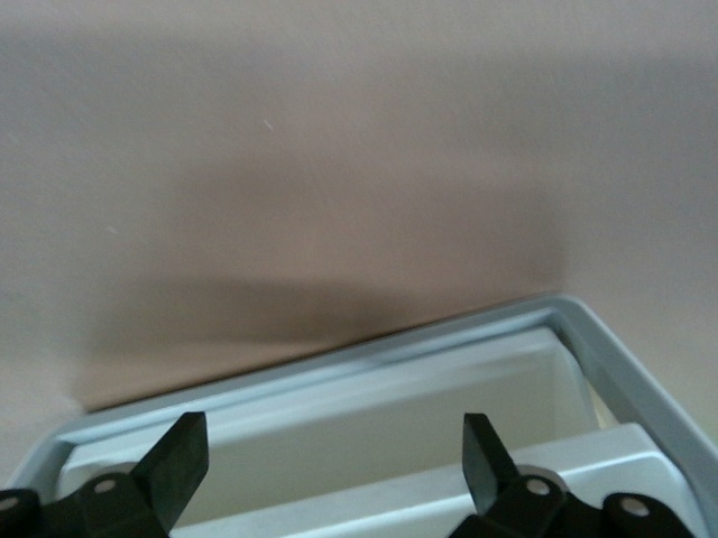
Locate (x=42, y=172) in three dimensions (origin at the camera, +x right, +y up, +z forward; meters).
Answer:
(-0.123, 0.039, 0.166)

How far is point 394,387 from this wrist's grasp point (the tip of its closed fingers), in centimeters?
4.8

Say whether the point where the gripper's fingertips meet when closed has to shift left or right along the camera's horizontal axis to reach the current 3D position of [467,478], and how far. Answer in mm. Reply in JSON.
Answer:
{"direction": "right", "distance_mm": 45}

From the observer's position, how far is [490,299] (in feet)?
0.697

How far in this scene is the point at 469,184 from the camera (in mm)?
179

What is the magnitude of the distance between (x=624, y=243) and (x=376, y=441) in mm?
151

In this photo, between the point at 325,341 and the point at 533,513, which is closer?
the point at 533,513

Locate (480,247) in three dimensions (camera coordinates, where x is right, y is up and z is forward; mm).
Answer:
(53, 12, 196)

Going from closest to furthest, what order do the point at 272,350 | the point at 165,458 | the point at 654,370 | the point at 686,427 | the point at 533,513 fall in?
the point at 533,513, the point at 165,458, the point at 686,427, the point at 272,350, the point at 654,370

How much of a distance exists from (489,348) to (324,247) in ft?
0.293

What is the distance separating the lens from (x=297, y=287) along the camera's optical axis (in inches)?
7.93

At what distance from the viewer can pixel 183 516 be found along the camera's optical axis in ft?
0.765

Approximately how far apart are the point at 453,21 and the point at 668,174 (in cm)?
11.3

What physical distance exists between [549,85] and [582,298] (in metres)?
0.108

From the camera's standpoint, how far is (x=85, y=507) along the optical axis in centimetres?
9.7

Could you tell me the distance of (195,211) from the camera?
0.178 metres

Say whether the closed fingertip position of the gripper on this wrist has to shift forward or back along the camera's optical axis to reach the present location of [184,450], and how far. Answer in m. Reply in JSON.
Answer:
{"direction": "back", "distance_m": 0.033}

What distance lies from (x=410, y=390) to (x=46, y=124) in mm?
182

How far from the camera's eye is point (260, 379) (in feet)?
0.709

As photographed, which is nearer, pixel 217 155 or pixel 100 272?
pixel 217 155

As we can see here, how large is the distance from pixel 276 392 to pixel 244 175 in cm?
10.5

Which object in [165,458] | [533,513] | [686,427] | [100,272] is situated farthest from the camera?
[100,272]

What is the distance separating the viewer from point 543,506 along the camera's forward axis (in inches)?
3.87

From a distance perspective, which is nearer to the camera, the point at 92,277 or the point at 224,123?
the point at 224,123

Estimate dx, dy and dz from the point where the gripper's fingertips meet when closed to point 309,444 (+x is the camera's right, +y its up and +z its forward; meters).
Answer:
(-0.016, -0.023, 0.051)

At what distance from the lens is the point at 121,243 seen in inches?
7.25

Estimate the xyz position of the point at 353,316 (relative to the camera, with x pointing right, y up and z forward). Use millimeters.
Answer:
(-4, -21, 213)
